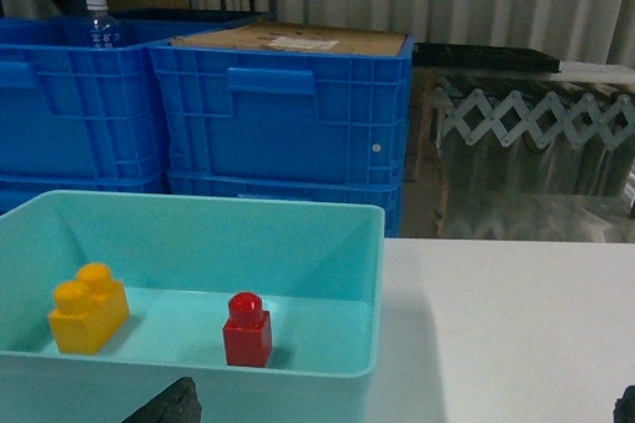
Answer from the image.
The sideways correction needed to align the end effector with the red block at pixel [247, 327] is 100 mm to the left.
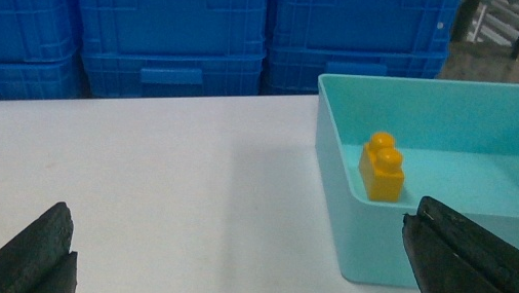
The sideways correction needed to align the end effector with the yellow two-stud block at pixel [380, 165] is 177 mm to the right.
